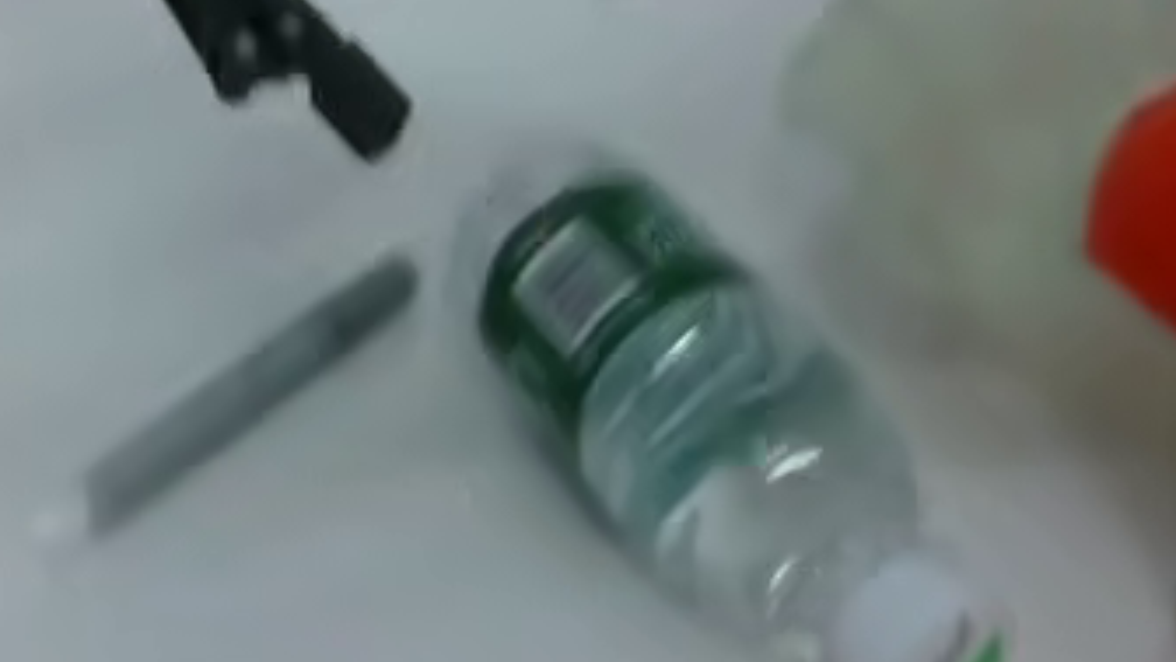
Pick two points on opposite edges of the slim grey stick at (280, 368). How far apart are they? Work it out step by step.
True size ≈ 12.0 cm
Endpoints: (55, 538), (413, 269)
Size in pixels = √((413 - 55)² + (538 - 269)²) = 448 px
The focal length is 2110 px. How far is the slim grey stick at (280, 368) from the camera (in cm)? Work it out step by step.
Depth = focal length × true size / size in pixels = 2110 × 12.0 / 448 = 56.5 cm
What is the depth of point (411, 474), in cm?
51.8
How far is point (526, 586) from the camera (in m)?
0.481
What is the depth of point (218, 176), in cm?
64.3
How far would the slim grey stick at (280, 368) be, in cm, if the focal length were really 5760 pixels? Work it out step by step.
Depth = focal length × true size / size in pixels = 5760 × 12.0 / 448 = 154.3 cm
